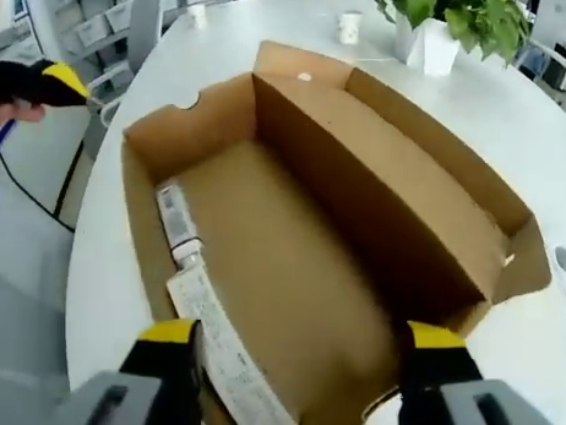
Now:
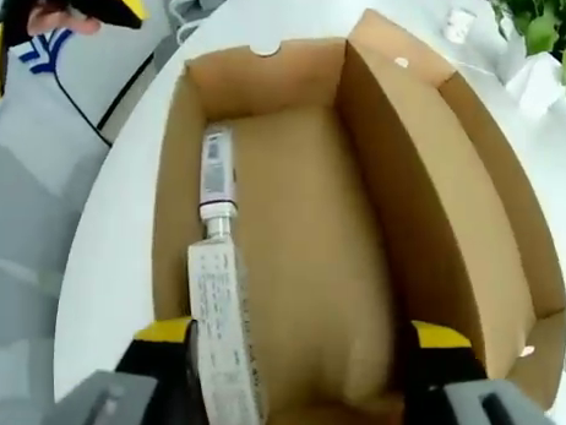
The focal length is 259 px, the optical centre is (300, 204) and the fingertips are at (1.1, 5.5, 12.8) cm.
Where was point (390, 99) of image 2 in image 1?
[305, 112]
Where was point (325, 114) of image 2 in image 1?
[253, 142]
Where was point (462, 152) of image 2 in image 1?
[386, 135]
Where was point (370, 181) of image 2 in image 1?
[310, 184]
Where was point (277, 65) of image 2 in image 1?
[201, 113]
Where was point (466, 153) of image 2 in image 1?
[390, 134]
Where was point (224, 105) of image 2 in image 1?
[166, 162]
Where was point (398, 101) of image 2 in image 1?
[313, 110]
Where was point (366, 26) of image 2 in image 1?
[266, 56]
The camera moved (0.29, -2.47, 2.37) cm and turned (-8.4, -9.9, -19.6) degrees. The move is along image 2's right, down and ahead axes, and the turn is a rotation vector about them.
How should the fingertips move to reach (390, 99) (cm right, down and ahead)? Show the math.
In image 1: (305, 112)
Lens distortion: too large to triangulate
Depth by eye ~ 16.1 cm
Right of the camera ~ 6.2 cm
Down from the camera ~ -7.2 cm
From the fingertips = (right, down, depth) - fingertips = (6.2, -7.2, 16.1) - (1.1, 5.5, 12.8) = (5.1, -12.7, 3.3) cm
Between the fingers? no
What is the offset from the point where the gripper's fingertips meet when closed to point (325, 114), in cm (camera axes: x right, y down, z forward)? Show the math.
In image 1: (253, 142)
Lens distortion: too large to triangulate
Depth by eye ~ 26.8 cm
Right of the camera ~ 2.7 cm
Down from the camera ~ -9.7 cm
From the fingertips = (right, down, depth) - fingertips = (2.7, -9.7, 26.8) - (1.1, 5.5, 12.8) = (1.6, -15.2, 14.0) cm
Between the fingers? no
